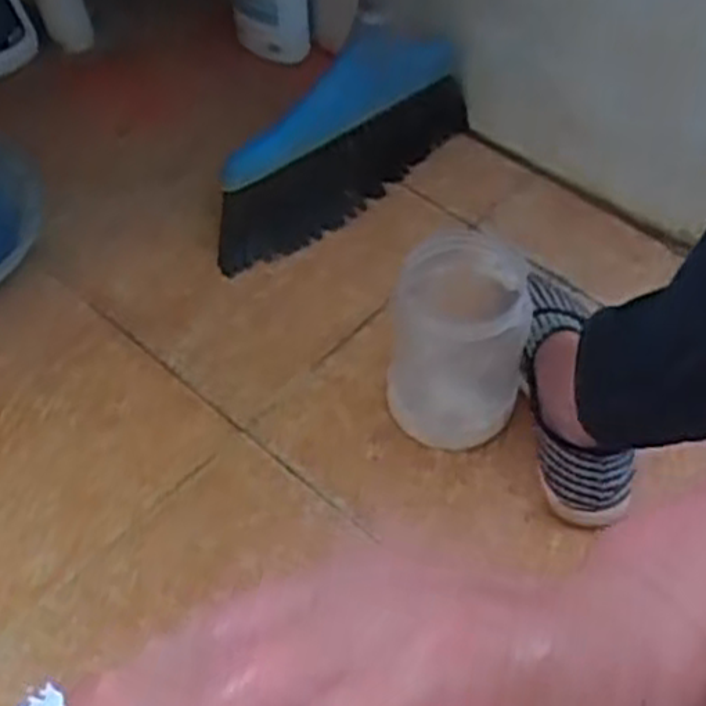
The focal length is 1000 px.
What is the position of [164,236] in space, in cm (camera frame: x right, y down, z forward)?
(-17.6, -10.9, 92.2)

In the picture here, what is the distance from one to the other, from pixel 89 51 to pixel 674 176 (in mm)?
601

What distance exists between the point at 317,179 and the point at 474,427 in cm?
27.5

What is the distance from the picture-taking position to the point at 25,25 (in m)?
1.003

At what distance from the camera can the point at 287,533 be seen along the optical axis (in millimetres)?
775

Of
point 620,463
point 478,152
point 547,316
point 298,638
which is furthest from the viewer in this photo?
point 478,152

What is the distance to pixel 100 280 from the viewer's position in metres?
0.892

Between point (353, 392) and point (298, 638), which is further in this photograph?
point (353, 392)

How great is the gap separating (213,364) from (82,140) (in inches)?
12.66

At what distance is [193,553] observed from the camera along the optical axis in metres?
0.744

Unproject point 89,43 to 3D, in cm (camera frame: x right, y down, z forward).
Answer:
(-27.8, -32.7, 104.3)

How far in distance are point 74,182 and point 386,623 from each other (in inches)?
33.72

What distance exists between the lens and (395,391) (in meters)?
0.798

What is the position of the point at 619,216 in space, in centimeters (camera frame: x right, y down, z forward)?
(23.9, -12.3, 92.3)

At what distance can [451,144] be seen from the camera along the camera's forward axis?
96.6 centimetres

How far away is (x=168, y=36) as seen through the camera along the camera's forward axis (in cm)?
102.8

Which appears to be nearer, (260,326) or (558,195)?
(260,326)

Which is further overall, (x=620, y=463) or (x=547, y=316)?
(x=547, y=316)

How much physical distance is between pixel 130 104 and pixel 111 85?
1.22 inches

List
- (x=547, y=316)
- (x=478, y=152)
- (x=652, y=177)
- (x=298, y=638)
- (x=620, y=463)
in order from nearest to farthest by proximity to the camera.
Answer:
(x=298, y=638)
(x=620, y=463)
(x=547, y=316)
(x=652, y=177)
(x=478, y=152)

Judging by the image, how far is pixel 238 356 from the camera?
2.785ft

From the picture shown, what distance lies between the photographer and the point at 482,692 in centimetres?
19.4

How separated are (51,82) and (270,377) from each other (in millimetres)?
435
